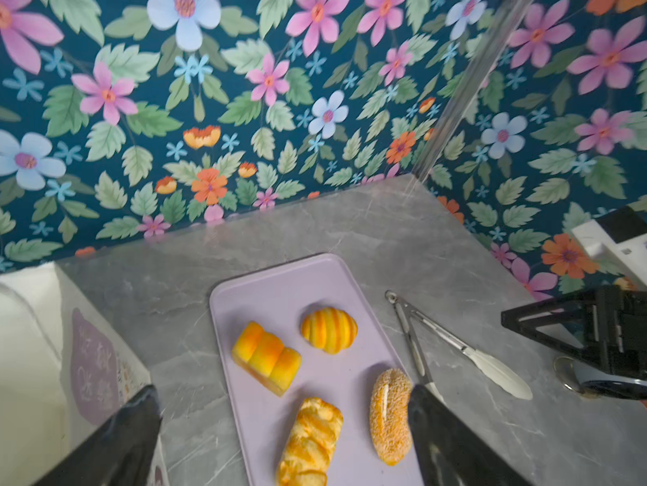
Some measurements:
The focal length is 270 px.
<question>you need to point at the seeded roll seen at column 389, row 414 - up or down in your camera picture?</question>
<answer>down</answer>
<question>Measure the sideways offset of the ridged bun from the jaws. Give it in inches.</question>
<answer>right by 2.6 in</answer>
<question>Need to align with the braided roll seen at column 310, row 442: what's my horizontal and vertical correction? Give it in inches.</question>
<answer>right by 1.1 in, then down by 10.5 in</answer>
<question>left or right of the jaws: the blocky loaf</question>
<answer>left</answer>
<question>Along the approach direction, how far is the ridged bun past the fingertips? Give it in inches.</question>
<answer>approximately 10.3 in</answer>
<question>How far off is the flat lilac tray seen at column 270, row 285 from the hand's fingertips? Give it in inches.</question>
<answer>approximately 16.3 in</answer>
<question>Which way should the end effector shift to line up with the seeded roll seen at column 389, row 414, left or right?</question>
<answer>right</answer>
<question>How far forward of the tool tip is the seeded roll seen at column 389, row 414, along the tool axis? Give it in inches.</question>
<answer>approximately 6.5 in</answer>
